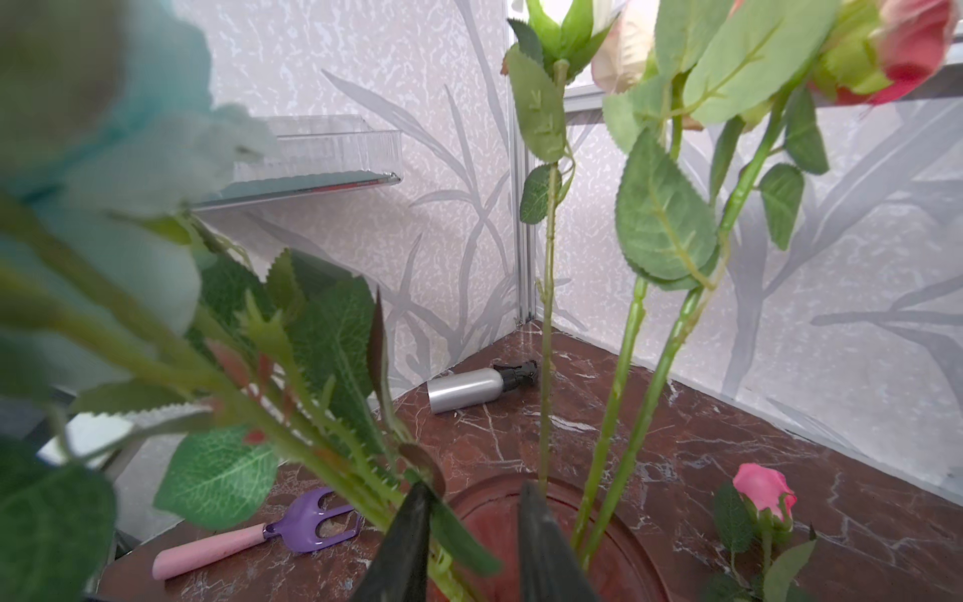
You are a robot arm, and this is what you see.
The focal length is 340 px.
[request] Knock the purple hand fork seen at (291, 525) into the silver spray bottle seen at (469, 388): which way does the silver spray bottle seen at (469, 388) go on camera, left or right?
[reply] Right
[request] After the wrist spins the camera 180 degrees about its viewing axis, where does the purple hand fork seen at (291, 525) appear, right or left?
[reply] Right
